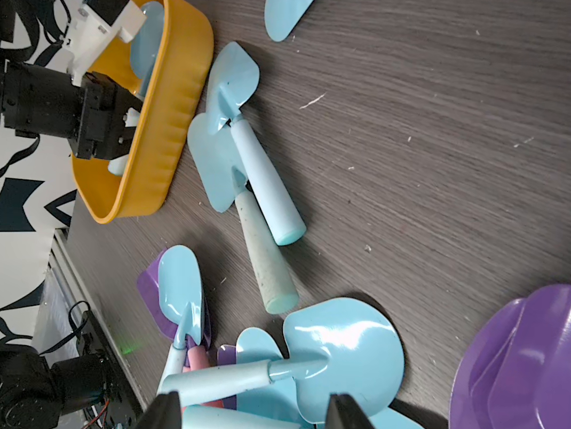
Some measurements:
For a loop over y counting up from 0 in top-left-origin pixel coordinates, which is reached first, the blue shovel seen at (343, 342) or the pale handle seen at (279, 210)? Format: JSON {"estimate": "the pale handle"}
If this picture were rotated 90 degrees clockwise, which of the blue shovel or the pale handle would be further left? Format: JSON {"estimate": "the blue shovel"}
